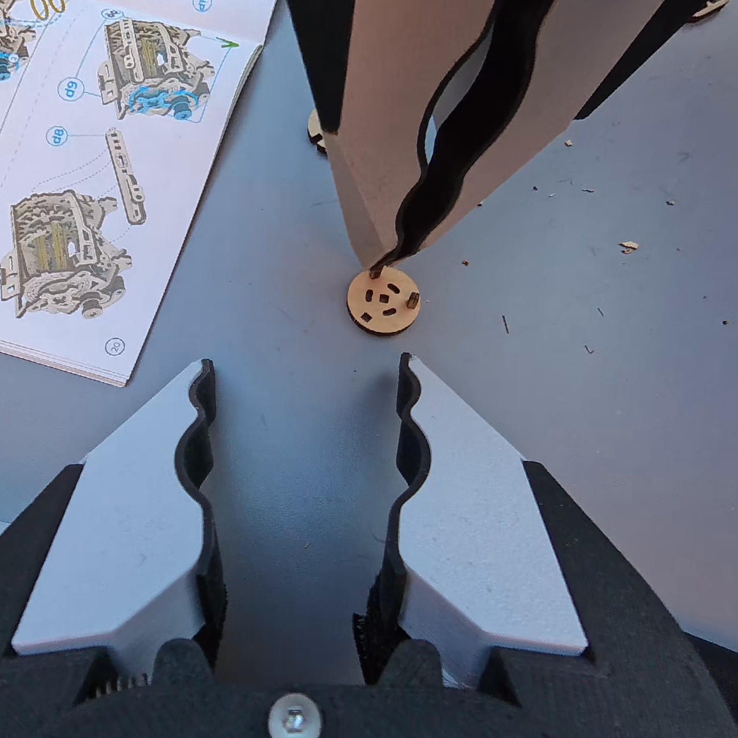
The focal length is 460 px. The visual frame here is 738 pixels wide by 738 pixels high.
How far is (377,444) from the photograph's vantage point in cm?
15.3

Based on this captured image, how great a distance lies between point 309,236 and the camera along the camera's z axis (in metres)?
0.174

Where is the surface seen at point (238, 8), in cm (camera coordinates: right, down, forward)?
(-5.7, -15.0, 19.9)

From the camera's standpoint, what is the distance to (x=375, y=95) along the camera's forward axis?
0.314 ft

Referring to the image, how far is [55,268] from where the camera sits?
15.2 cm

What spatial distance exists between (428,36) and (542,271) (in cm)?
11.2

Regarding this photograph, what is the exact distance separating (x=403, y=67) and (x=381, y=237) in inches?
1.82

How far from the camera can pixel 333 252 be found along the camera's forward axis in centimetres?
17.3

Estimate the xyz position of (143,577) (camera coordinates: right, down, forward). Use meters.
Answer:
(-0.034, 0.032, 0.064)

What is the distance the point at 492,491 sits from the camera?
8.7 centimetres

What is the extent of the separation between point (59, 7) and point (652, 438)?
280mm

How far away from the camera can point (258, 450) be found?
0.145 meters

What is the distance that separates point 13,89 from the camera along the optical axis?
0.551 feet

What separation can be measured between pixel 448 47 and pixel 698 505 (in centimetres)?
15.8

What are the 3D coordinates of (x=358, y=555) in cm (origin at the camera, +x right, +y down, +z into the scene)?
(-0.4, 5.9, 14.0)

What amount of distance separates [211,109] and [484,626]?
194mm

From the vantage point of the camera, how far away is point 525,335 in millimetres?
175
